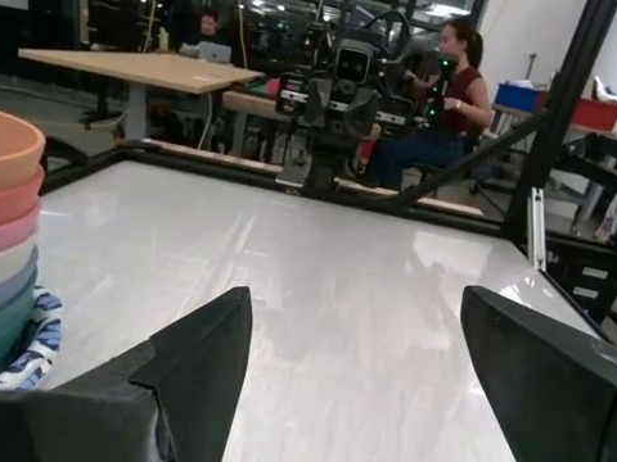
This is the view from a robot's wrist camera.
distance camera to the surface at 568,275	32.9 inches
distance camera to the surface at 283,180	31.8 inches
distance camera to the surface at 300,211	28.7 inches
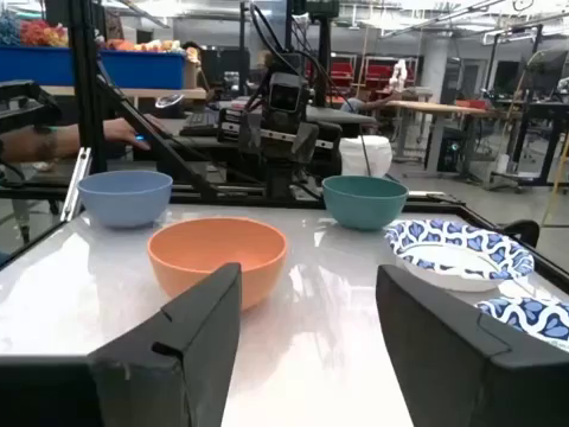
distance camera to the surface at 27,345	14.5 inches
distance camera to the surface at 550,322	15.3 inches
distance camera to the surface at 299,349	15.5 inches
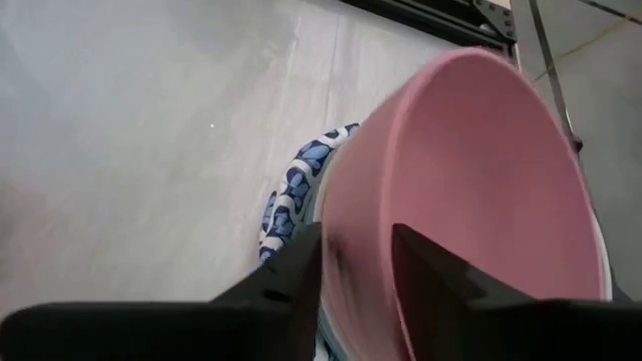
distance camera to the surface at 567,289	6.5 inches
distance camera to the surface at 410,35	15.1 inches
distance camera to the surface at 554,161	7.3 inches
